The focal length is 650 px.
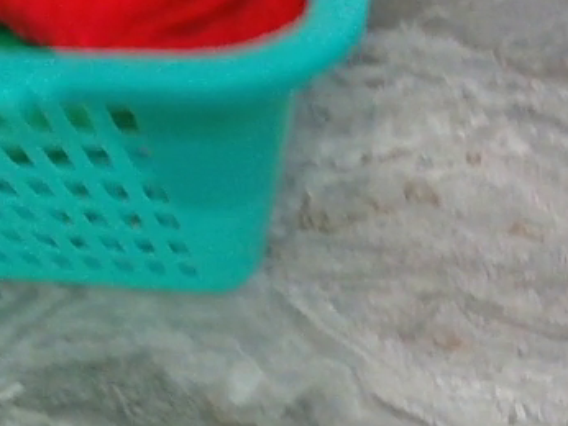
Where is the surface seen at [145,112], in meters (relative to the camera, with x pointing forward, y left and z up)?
(0.144, 0.030, 0.022)

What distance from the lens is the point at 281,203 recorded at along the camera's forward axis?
258 mm

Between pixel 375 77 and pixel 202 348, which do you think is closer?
pixel 202 348

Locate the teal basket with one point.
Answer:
(76, 187)

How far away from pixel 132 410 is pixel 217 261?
5.2cm

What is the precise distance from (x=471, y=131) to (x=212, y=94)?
0.19m

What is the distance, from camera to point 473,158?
10.77 inches

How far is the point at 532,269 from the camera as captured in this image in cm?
22.4

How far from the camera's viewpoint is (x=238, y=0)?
0.28 m

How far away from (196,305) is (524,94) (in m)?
0.19

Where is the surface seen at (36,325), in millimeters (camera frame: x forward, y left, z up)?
(218, 83, -38)

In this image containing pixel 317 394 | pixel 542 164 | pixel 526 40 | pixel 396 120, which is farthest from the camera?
pixel 526 40

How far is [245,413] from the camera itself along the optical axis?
18.7 centimetres

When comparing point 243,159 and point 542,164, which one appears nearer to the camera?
point 243,159

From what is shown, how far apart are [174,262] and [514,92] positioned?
0.639ft

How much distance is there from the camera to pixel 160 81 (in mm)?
126

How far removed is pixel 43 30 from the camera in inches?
10.29

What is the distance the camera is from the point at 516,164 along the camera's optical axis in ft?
0.88
